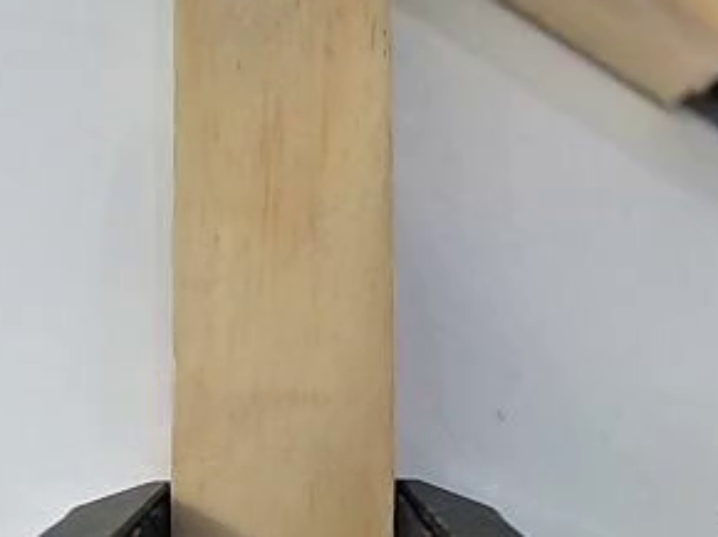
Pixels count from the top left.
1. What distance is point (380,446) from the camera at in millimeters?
Around 91 mm.
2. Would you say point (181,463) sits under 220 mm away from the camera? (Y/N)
Y
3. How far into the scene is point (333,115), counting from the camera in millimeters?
About 105 mm from the camera.
